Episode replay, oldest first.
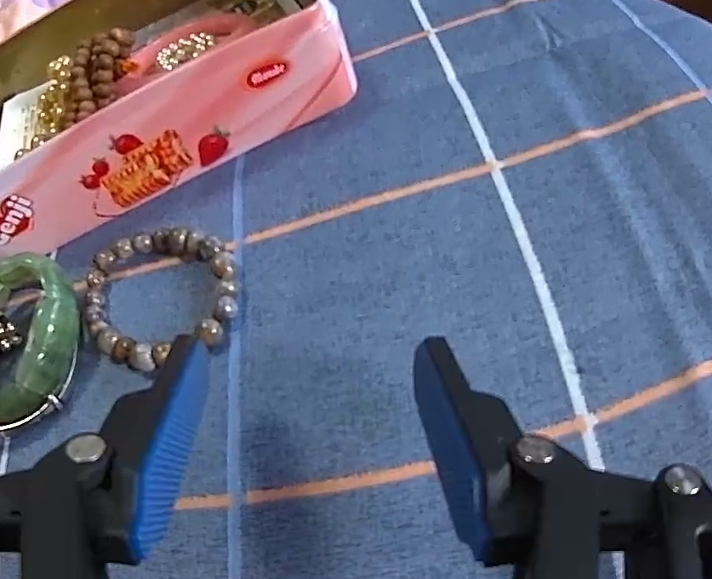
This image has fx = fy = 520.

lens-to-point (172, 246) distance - 17.7 cm.
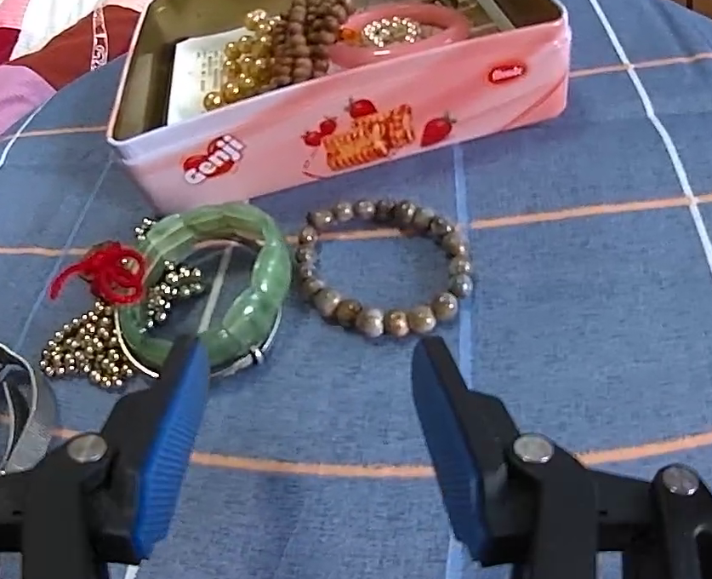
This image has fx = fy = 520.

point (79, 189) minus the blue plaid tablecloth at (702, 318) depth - 10.4 cm.
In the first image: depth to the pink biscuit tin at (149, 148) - 18.2 cm.
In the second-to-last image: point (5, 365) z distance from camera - 17.0 cm.
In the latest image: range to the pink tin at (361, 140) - 20.1 cm.
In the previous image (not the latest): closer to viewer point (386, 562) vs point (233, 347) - Point (386, 562).
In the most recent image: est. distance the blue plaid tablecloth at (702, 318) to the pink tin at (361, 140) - 14.4 cm.
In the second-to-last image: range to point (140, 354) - 15.2 cm.
